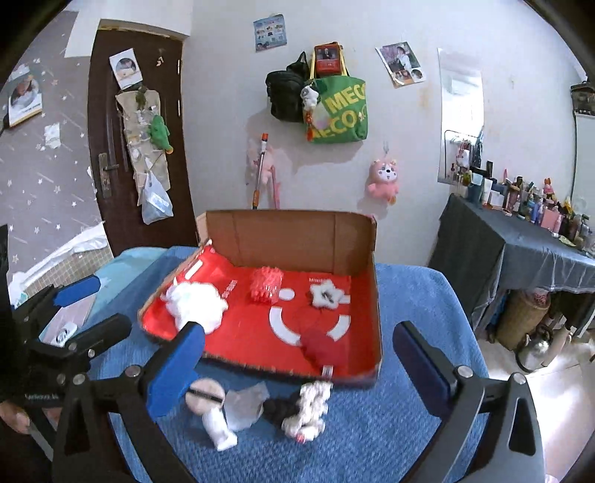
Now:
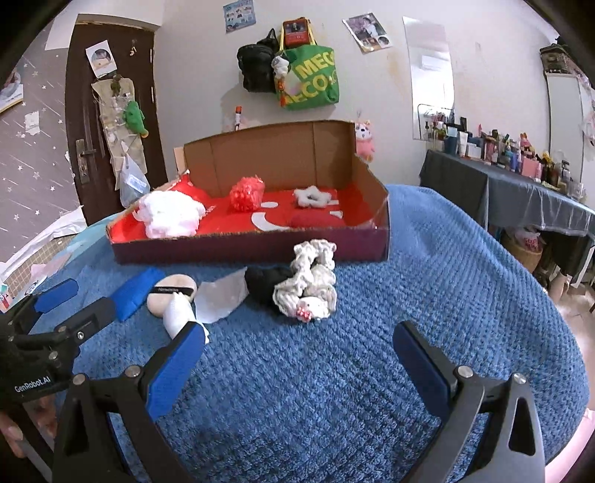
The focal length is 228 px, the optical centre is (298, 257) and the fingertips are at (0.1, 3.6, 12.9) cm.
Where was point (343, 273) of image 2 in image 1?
[335, 399]
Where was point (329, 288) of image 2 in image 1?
[321, 418]
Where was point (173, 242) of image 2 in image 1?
[203, 355]
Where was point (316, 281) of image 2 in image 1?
[313, 413]
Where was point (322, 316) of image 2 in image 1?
[313, 438]
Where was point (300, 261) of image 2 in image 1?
[303, 403]
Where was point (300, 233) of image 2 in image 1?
[306, 378]
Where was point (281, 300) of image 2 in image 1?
[286, 430]
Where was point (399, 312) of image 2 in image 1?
[366, 438]
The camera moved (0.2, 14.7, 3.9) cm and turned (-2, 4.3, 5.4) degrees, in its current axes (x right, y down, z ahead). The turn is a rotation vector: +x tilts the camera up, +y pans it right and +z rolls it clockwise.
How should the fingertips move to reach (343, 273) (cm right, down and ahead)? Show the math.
Match in image 1: (335, 399)
Lens distortion: too large to triangulate
Depth by eye ~ 20.9 cm
Right of the camera = (x - centre x) * depth / focal length = (343 - 298) * 20.9 / 228 = 4.1 cm
Down from the camera = (y - centre y) * depth / focal length = (273 - 257) * 20.9 / 228 = 1.5 cm
Offset = (right, down, depth) - fingertips = (4.1, 1.5, 20.9) - (0.1, 3.6, 12.9) = (4.0, -2.1, 8.0) cm
Is that point where the fingertips would close? no
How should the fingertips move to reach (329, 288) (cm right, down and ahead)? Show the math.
Match in image 1: (321, 418)
Lens distortion: too large to triangulate
Depth by eye ~ 16.8 cm
Right of the camera = (x - centre x) * depth / focal length = (329 - 298) * 16.8 / 228 = 2.3 cm
Down from the camera = (y - centre y) * depth / focal length = (288 - 257) * 16.8 / 228 = 2.3 cm
Offset = (right, down, depth) - fingertips = (2.3, 2.3, 16.8) - (0.1, 3.6, 12.9) = (2.2, -1.3, 3.9) cm
Is that point where the fingertips would close? no
